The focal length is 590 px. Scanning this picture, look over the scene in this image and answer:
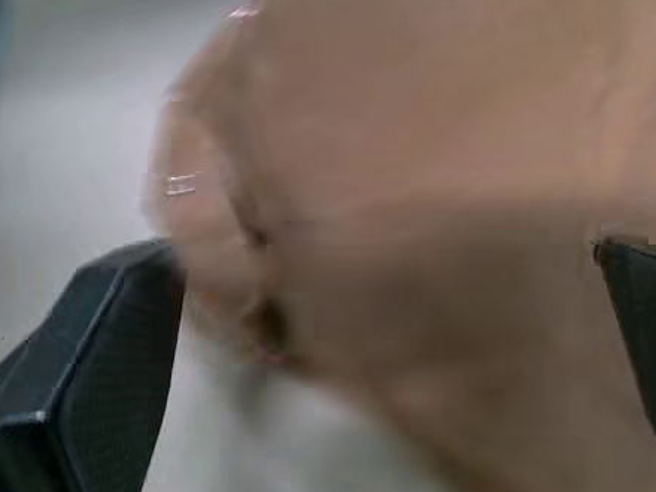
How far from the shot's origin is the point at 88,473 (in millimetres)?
63

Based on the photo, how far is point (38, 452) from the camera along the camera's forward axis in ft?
0.190

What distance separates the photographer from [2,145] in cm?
16.6

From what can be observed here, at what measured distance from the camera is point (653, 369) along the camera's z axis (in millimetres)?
89

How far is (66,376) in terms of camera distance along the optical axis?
0.061 metres

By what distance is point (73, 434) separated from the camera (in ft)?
0.198

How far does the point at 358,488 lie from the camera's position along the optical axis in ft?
0.366

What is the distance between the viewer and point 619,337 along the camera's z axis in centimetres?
9.0
